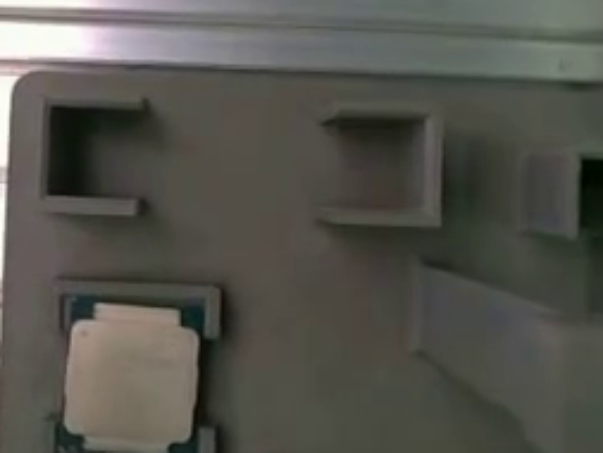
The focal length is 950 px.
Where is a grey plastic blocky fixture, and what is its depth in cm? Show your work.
Position in the image: (592, 385)
Endpoints: (527, 441), (561, 316)
Span in pixels = sqrt((561 - 527)**2 + (441 - 316)**2) = 130 px
Real span ~ 2.8 cm
Depth = focal length * real span / span in pixels = 950 * 2.8 / 130 = 20.5 cm
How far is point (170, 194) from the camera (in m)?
0.33
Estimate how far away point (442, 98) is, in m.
0.33
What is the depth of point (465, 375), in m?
0.27
